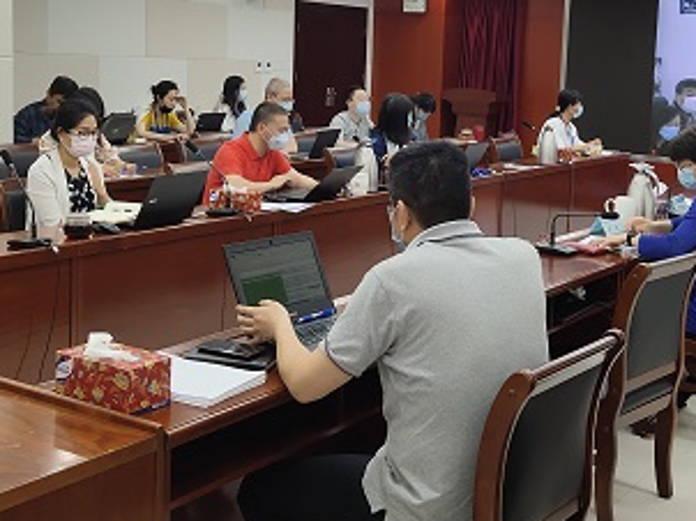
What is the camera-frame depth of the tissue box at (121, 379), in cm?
237.7
